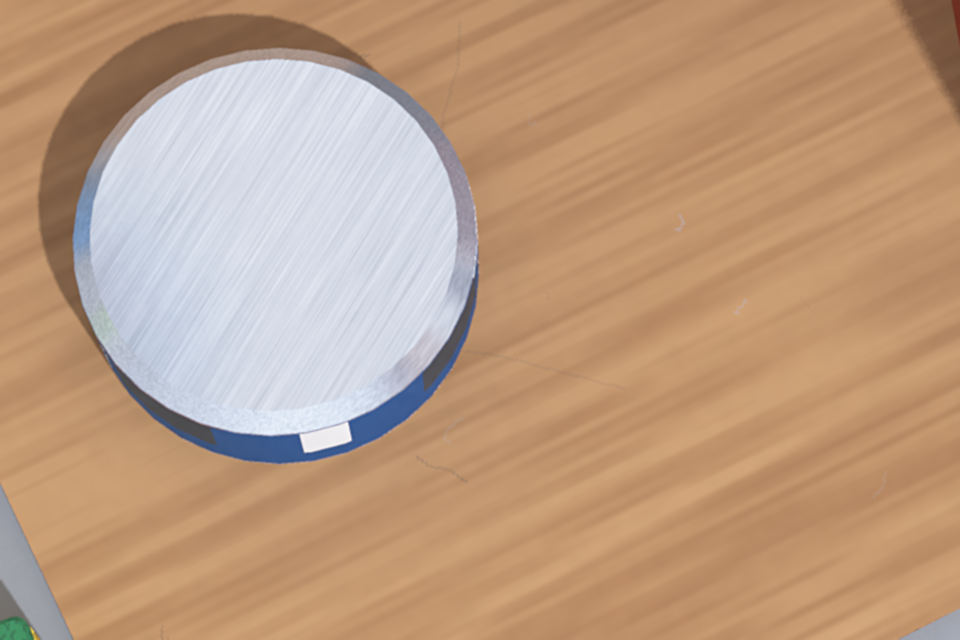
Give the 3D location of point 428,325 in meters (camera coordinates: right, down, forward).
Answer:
(-0.011, 0.001, 0.677)

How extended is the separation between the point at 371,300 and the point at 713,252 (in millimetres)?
84

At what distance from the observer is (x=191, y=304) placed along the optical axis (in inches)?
26.73

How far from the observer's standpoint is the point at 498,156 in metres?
0.724

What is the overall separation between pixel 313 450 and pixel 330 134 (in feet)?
0.219

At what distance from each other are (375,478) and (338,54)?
0.098 m

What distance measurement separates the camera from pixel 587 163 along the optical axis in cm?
72.3

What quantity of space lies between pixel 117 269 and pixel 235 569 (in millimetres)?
70

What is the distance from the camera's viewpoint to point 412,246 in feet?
2.237

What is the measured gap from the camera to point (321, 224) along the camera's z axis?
683 mm

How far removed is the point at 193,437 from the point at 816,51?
16.4 cm

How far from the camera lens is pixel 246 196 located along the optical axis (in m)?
0.685

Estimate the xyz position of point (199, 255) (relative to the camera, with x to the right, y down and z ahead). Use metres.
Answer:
(-0.059, -0.013, 0.682)

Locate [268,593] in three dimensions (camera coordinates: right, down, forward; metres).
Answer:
(-0.045, 0.058, 0.698)

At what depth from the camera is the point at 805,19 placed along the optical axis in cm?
73.2

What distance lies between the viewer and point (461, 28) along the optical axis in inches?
28.82

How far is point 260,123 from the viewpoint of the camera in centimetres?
68.9
